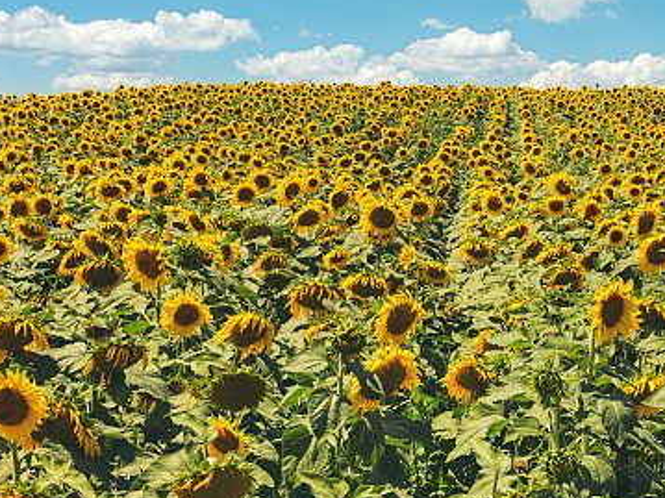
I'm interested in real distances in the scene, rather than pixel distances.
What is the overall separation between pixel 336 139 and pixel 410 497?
47.1 ft

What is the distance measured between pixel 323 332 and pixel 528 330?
1.31m

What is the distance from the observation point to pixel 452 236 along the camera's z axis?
33.4ft

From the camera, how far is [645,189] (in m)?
10.7

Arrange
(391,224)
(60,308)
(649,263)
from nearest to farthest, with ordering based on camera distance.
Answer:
1. (60,308)
2. (649,263)
3. (391,224)

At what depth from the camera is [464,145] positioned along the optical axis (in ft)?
58.4

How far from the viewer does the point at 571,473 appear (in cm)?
270

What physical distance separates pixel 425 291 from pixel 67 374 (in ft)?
12.1

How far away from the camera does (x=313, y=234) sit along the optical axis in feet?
25.0

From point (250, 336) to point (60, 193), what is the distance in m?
7.04

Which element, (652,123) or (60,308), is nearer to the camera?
(60,308)

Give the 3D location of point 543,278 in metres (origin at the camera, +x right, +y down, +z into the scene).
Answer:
(1.62, 0.23, 5.51)

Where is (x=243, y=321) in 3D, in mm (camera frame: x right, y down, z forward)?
(-456, 382, 4007)

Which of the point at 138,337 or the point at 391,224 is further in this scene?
the point at 391,224

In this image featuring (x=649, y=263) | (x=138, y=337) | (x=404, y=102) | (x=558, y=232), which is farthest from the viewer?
(x=404, y=102)

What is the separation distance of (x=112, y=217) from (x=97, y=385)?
352 cm

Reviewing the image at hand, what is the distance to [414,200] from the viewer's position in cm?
841

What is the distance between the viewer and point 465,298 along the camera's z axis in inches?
253

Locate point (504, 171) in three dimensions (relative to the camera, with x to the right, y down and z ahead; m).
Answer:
(3.44, -1.54, 14.37)

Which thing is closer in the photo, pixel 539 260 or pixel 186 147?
pixel 539 260

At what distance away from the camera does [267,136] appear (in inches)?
712

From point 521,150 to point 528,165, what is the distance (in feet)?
15.1

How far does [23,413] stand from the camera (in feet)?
9.90
